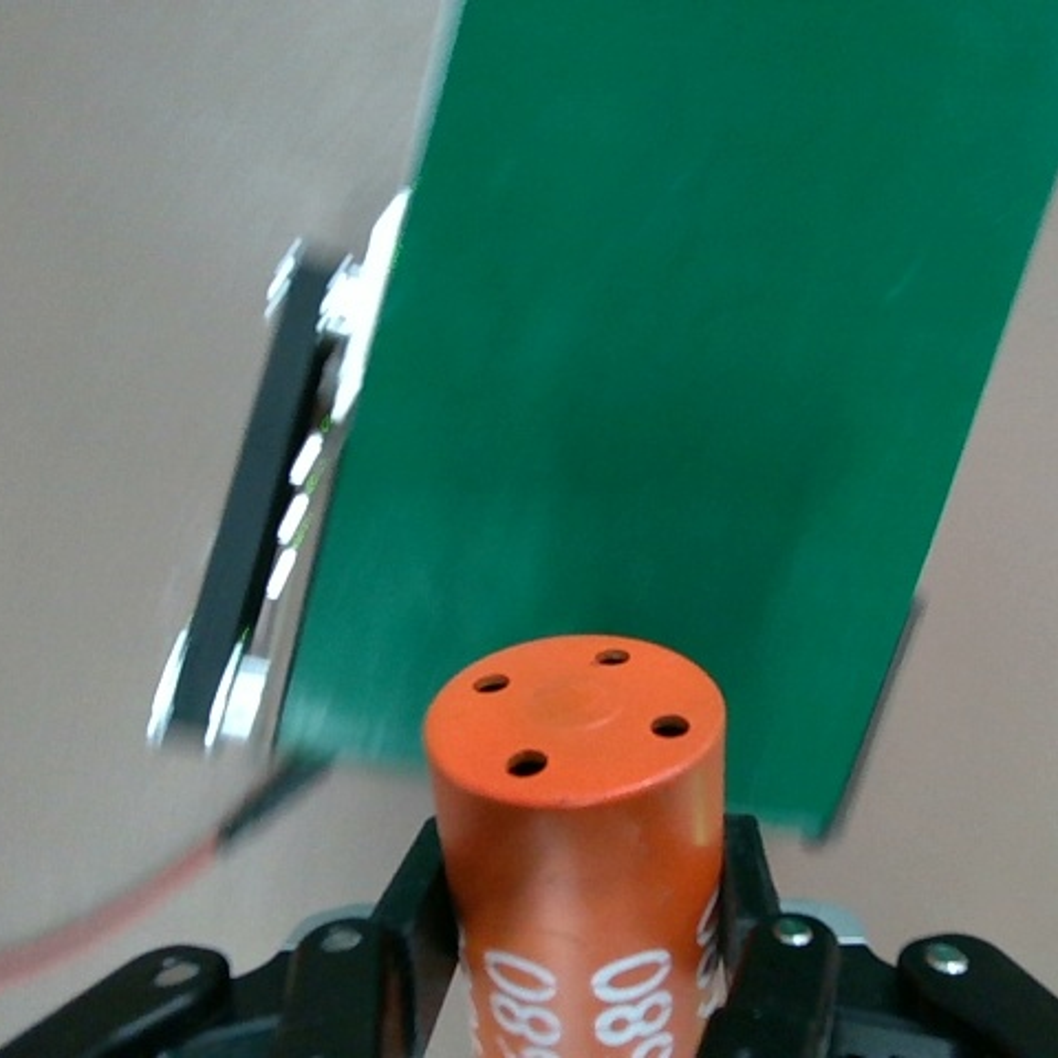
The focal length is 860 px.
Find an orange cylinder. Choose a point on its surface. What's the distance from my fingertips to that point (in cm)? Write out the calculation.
Where the fingertips would meet: at (592, 861), depth ≈ 16.4 cm
Orange cylinder: at (574, 748), depth ≈ 11.9 cm
Forward = object depth - fingertip depth = 11.9 - 16.4 = -4.5 cm
Right of the fingertips ≈ 0.0 cm
Down from the fingertips ≈ -3.3 cm
Straight-line distance = √(forward² + right² + down²) = √((-4.5)² + 0.0² + (-3.3)²) = 5.6 cm
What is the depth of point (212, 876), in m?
0.280
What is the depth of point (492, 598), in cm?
20.8
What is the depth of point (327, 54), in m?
0.237
